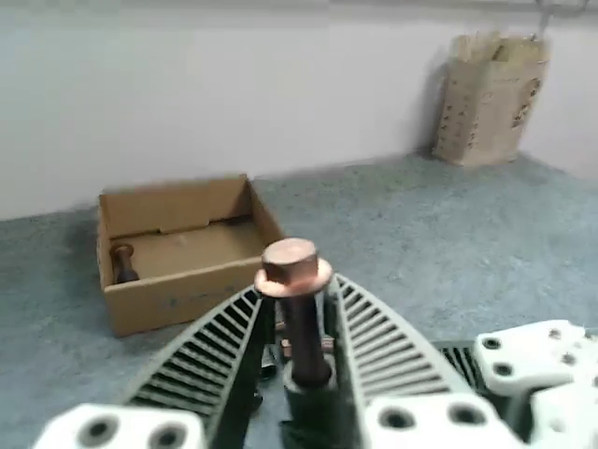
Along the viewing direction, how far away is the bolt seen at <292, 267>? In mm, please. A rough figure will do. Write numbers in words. One hundred thirteen millimetres.
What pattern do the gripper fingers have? The gripper fingers have a pattern of parallel ridges.
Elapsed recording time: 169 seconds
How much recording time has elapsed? The elapsed recording time is 169 seconds.
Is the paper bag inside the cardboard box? No, the paper bag stands apart from the box, near the wall.
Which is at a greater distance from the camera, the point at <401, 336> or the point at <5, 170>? The point at <5, 170>.
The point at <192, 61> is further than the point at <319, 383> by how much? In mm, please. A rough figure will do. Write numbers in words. Three hundred thirty-five millimetres.
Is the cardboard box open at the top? Yes, the cardboard box is open at the top.
